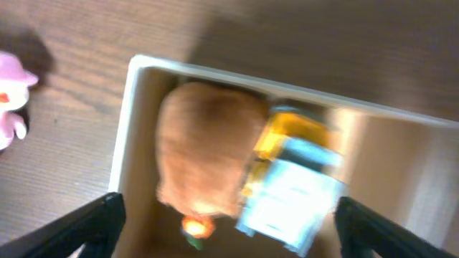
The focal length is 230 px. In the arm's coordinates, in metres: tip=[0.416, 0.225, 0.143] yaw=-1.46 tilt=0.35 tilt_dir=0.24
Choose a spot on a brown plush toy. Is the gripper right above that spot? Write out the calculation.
Brown plush toy: pixel (208, 154)
Where the gripper would land: (232, 169)
Offset right in the image ≈ -0.016 m
Offset up in the image ≈ 0.012 m
Image right, in the arm's axes = (cos(yaw), sin(yaw)) = (cos(-1.46), sin(-1.46)) = (0.111, -0.994)
Image up, in the arm's axes = (-sin(yaw), cos(yaw)) = (0.994, 0.111)
Move = offset right × image right + offset up × image up = -0.016 × (0.111, -0.994) + 0.012 × (0.994, 0.111) = (0.010, 0.017) m
New position = tip + move = (0.416, 0.225) + (0.010, 0.017) = (0.426, 0.242) m
Length of the move = √(0.010² + 0.017²) = 0.01972 m
Lined up (within 0.02 m)? 0.01972 < 0.02, so yes
